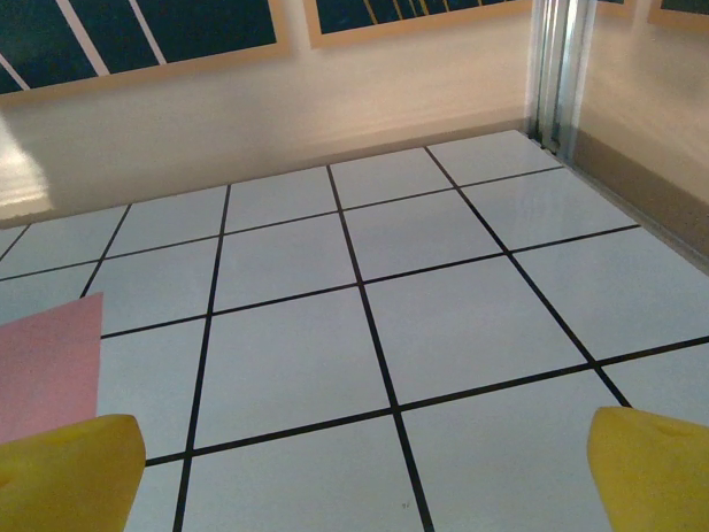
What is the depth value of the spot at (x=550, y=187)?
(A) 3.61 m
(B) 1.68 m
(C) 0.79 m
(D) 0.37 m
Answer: (D)
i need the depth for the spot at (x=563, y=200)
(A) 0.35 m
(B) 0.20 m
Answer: (A)
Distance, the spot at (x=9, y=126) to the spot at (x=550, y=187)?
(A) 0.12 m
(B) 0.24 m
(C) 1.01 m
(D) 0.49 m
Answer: (D)
